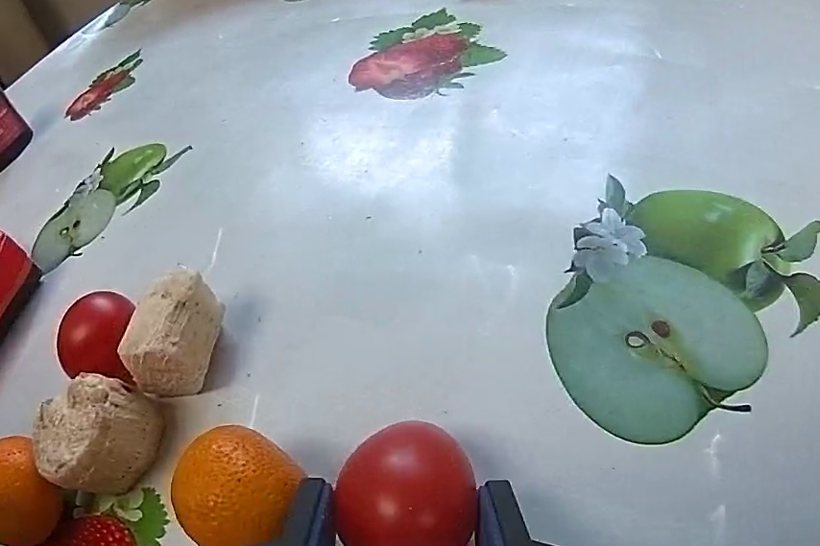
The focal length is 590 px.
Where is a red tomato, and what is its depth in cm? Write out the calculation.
Position in the image: (404, 495)
Opposite edges: (334, 498), (476, 498)
Size in pixels = 476 - 334 = 142 px
Physical size ≈ 2.9 cm
Distance = focal length × physical size / size in pixels = 590 × 2.9 / 142 = 12.0 cm
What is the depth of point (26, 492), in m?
0.145
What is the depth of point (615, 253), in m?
0.164
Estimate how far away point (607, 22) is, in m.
0.241
